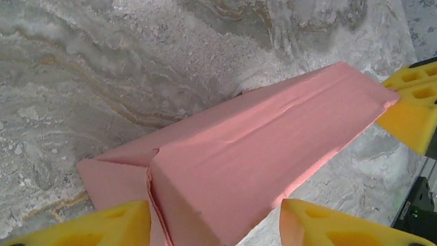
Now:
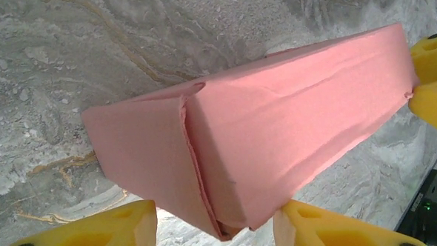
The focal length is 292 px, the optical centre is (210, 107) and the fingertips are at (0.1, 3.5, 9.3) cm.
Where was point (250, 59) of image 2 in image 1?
[224, 94]
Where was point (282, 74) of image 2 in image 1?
[229, 126]
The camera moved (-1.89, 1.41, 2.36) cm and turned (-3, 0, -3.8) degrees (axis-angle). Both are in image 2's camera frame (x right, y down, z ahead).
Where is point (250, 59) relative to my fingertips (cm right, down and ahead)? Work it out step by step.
Same point in image 1: (224, 94)
Lens distortion: small
With the camera's turn undone = (224, 94) rotated by (3, 0, 3.8) degrees = (225, 80)
Shift in x = 225 - 250 = -25 px
Pixels from centre = 225 - 210 = 15 px
Depth = (focal length × move right - pixels from centre × move ahead) / shift = (292 × (-1.89) - 15 × 2.36) / (-25) = (-551.88 - 35.4) / (-25) = -587.28 / (-25) = 23.5 cm
Right of the camera = (x - centre x) × depth / focal length = (250 - 210) × 23.5 / 292 = 3.2 cm
Down from the camera = (y - centre y) × depth / focal length = (59 - 107) × 23.5 / 292 = -3.9 cm
From the fingertips = (right, down, depth) - fingertips = (3.2, -3.9, 23.5) - (0.1, 3.5, 9.3) = (3.1, -7.4, 14.2) cm
If I closed now, would that point be between the fingertips? no
